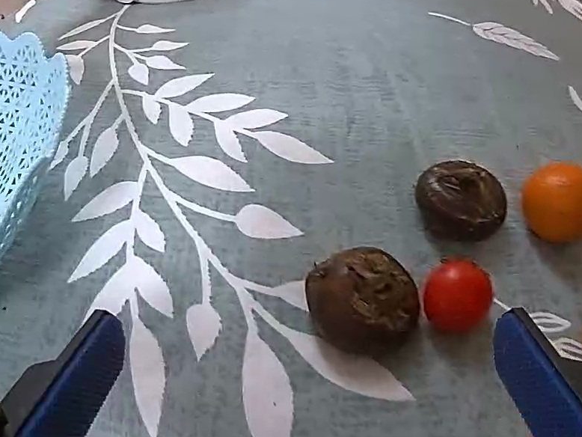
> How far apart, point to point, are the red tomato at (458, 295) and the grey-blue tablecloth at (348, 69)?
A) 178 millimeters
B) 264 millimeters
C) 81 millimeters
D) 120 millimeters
A
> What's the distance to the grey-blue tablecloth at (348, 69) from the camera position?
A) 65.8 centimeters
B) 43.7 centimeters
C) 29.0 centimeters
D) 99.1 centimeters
C
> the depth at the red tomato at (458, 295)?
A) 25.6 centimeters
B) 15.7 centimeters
B
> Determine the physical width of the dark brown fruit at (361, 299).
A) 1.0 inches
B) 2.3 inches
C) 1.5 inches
C
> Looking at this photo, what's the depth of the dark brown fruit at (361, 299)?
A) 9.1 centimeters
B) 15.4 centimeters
B
